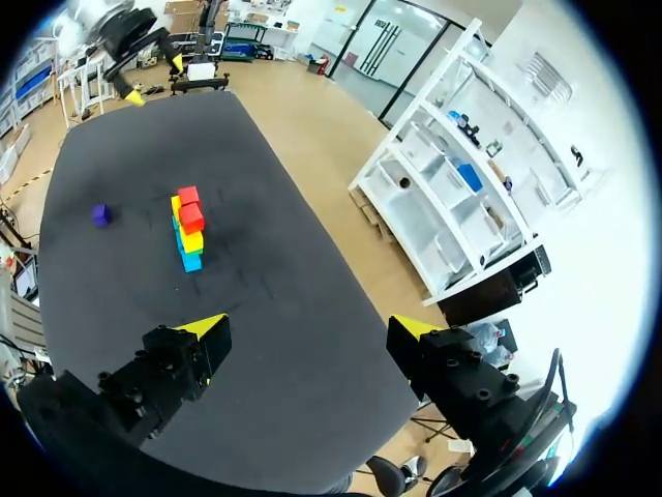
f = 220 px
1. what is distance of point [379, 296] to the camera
1.358 metres
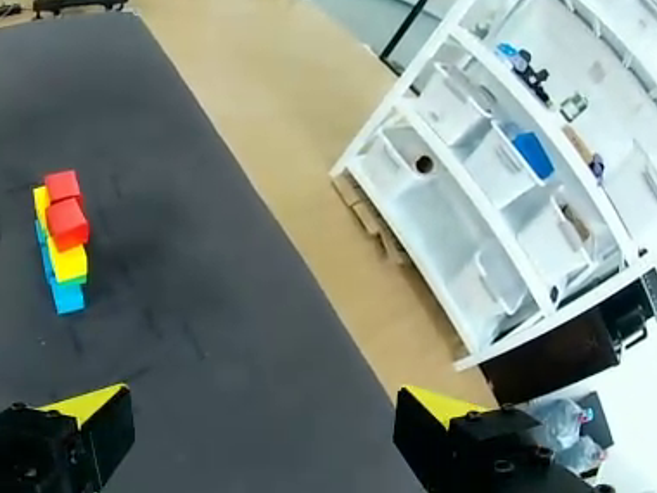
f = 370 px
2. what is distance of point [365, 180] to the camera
1.684 metres
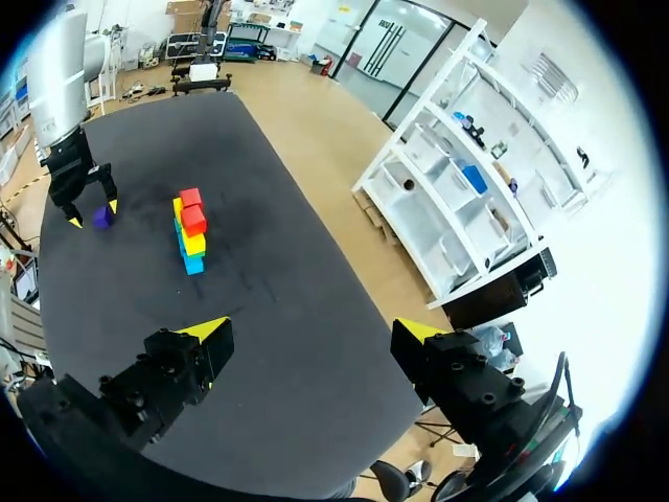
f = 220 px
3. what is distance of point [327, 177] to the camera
1.722 metres
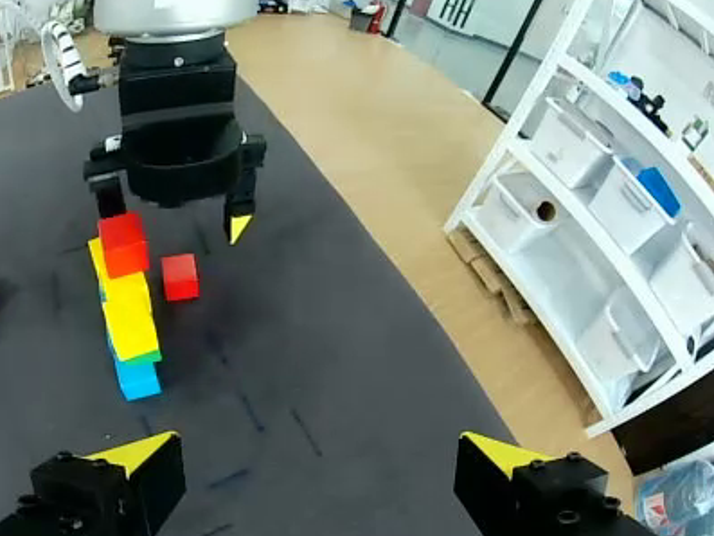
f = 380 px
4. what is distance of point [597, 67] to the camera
1.222 metres
